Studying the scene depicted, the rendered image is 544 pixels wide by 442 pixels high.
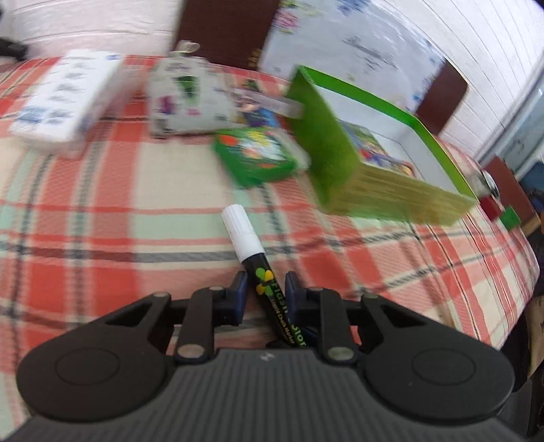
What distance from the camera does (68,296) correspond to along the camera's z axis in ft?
0.374

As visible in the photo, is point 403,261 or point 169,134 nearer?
point 169,134

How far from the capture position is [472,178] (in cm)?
52.7

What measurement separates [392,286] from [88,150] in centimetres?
30.6

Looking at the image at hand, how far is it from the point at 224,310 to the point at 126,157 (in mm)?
168

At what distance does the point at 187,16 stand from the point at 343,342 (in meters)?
0.487

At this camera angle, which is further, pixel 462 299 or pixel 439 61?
pixel 439 61

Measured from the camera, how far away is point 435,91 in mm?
553

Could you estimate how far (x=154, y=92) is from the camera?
213 millimetres

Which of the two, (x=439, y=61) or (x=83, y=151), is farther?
(x=439, y=61)

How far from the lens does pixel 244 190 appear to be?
0.707 feet

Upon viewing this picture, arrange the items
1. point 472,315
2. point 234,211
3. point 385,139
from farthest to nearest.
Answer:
point 385,139 → point 472,315 → point 234,211

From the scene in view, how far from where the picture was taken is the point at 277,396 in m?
0.045

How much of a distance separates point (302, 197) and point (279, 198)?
2.4 centimetres

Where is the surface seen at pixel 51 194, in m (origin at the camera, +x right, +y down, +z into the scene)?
(-0.165, -0.019, 0.145)

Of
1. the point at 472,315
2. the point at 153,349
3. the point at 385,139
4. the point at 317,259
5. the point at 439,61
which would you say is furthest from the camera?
the point at 439,61

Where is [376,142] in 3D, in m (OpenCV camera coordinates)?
(0.172, -0.116, 0.350)

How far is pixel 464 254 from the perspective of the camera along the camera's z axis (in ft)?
0.986

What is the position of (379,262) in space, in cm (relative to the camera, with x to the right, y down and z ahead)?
(11.0, 4.2, 22.3)

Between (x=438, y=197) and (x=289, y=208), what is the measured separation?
0.185 meters

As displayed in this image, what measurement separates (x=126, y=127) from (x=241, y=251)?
0.573 feet

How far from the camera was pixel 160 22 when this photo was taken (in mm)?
324

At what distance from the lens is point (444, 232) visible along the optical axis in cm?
31.2
